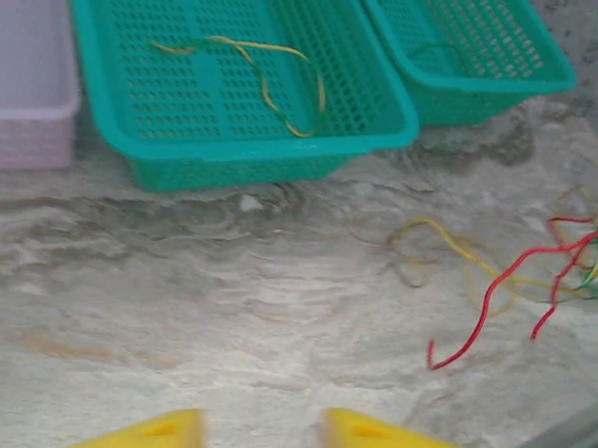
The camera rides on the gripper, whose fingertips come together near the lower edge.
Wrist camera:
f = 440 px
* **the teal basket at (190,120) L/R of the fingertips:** left
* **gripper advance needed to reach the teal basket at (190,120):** 37.9 centimeters
